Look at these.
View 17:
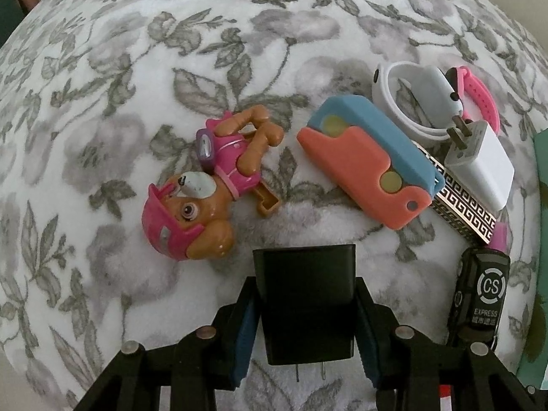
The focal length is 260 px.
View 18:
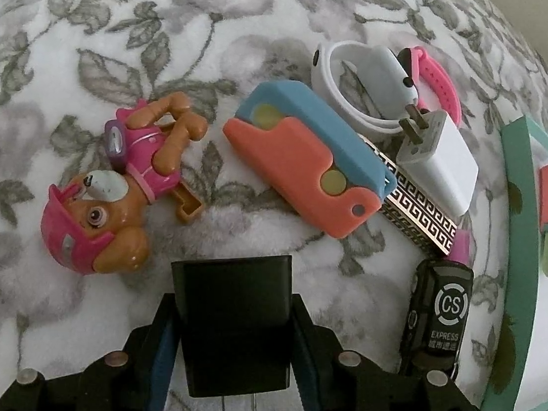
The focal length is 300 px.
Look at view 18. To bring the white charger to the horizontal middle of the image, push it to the left.
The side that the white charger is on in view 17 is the right.
